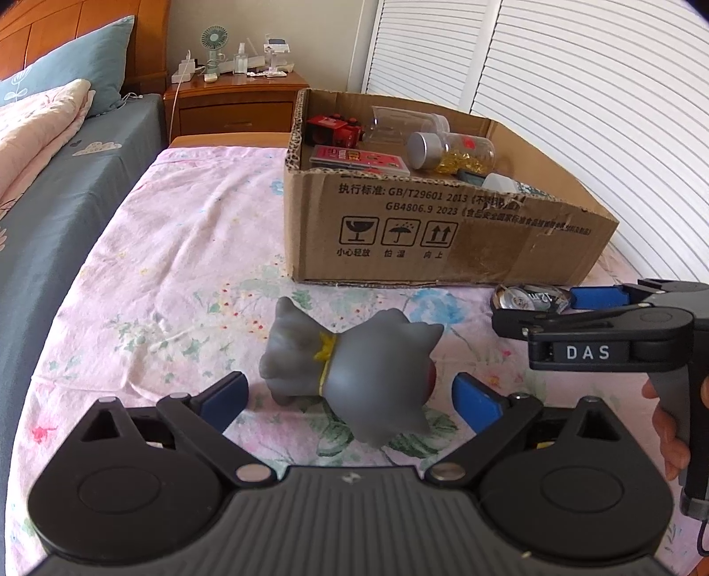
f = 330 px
Input: what is distance between the nightstand at (235, 102) and the dispenser at (525, 298)
Output: 39.9in.
Input: From where this photo was taken, how far away is the grey cat-like toy at (355, 363)?
Output: 4.9in.
Input: Of the two, the nightstand at (235, 102) and the point at (164, 430), which one is farther back?
Output: The nightstand at (235, 102).
Input: What's the camera's distance to the pink floral sheet at (186, 248)?
Output: 8.3in.
Input: Depth to the dispenser at (525, 298), please.
Output: 8.4in.
Input: From where this photo was taken, how far away is the point at (306, 66)?
Output: 45.8in.
Input: closest to cam between the point at (515, 163) and the point at (191, 239)?
Output: The point at (191, 239).
